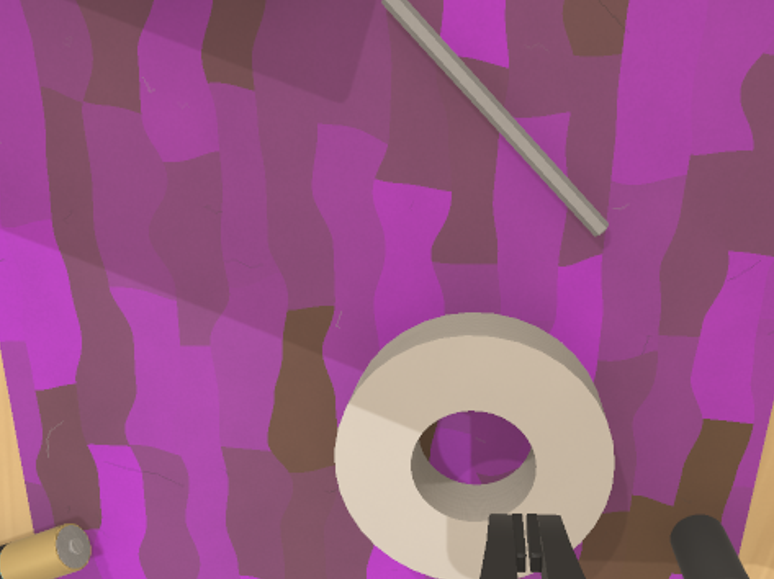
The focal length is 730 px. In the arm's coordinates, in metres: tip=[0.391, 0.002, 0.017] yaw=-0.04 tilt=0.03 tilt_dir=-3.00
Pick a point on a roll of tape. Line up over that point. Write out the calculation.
Roll of tape: at (459, 380)
Going straight down, the gripper lands at: (517, 411)
Error right in the image ≈ -0.015 m
Error up in the image ≈ 0.016 m
Image right, in the arm's axes = (cos(yaw), sin(yaw)) = (cos(-0.04), sin(-0.04)) = (0.999, -0.040)
Image up, in the arm's axes = (-sin(yaw), cos(yaw)) = (0.040, 0.999)
Move = error right · image right + error up · image up = -0.015 · (0.999, -0.040) + 0.016 · (0.040, 0.999) = (-0.014, 0.017) m
New position = tip + move = (0.391, 0.002) + (-0.014, 0.017) = (0.377, 0.019) m
Length of the move = √((-0.014)² + 0.017²) = 0.022 m
Lined up before the move (within 0.02 m)? 0.022 ≥ 0.02, so no
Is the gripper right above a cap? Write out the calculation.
Cap: at (712, 573)
Going straight down, the gripper lands at: (517, 411)
Error right in the image ≈ 0.049 m
Error up in the image ≈ -0.033 m
Image right, in the arm's axes = (cos(yaw), sin(yaw)) = (cos(-0.04), sin(-0.04)) = (0.999, -0.040)
Image up, in the arm's axes = (-sin(yaw), cos(yaw)) = (0.040, 0.999)
Move = error right · image right + error up · image up = 0.049 · (0.999, -0.040) + (-0.033) · (0.040, 0.999) = (0.048, -0.035) m
New position = tip + move = (0.391, 0.002) + (0.048, -0.035) = (0.439, -0.033) m
Length of the move = √(0.048² + (-0.035)²) = 0.059 m
Lined up (within 0.02 m)? 0.059 ≥ 0.02, so no
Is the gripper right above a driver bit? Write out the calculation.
Driver bit: at (493, 110)
Going straight down, the gripper lands at: (517, 411)
Error right in the image ≈ -0.007 m
Error up in the image ≈ 0.078 m
Image right, in the arm's axes = (cos(yaw), sin(yaw)) = (cos(-0.04), sin(-0.04)) = (0.999, -0.040)
Image up, in the arm's axes = (-sin(yaw), cos(yaw)) = (0.040, 0.999)
Move = error right · image right + error up · image up = -0.007 · (0.999, -0.040) + 0.078 · (0.040, 0.999) = (-0.004, 0.078) m
New position = tip + move = (0.391, 0.002) + (-0.004, 0.078) = (0.387, 0.080) m
Length of the move = √((-0.004)² + 0.078²) = 0.078 m
Lined up (within 0.02 m)? 0.078 ≥ 0.02, so no
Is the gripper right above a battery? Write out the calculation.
Battery: at (12, 566)
Going straight down, the gripper lands at: (517, 411)
Error right in the image ≈ -0.144 m
Error up in the image ≈ -0.047 m
Image right, in the arm's axes = (cos(yaw), sin(yaw)) = (cos(-0.04), sin(-0.04)) = (0.999, -0.040)
Image up, in the arm's axes = (-sin(yaw), cos(yaw)) = (0.040, 0.999)
Move = error right · image right + error up · image up = -0.144 · (0.999, -0.040) + (-0.047) · (0.040, 0.999) = (-0.146, -0.041) m
New position = tip + move = (0.391, 0.002) + (-0.146, -0.041) = (0.245, -0.039) m
Length of the move = √((-0.146)² + (-0.041)²) = 0.152 m
Lined up (within 0.02 m)? 0.152 ≥ 0.02, so no
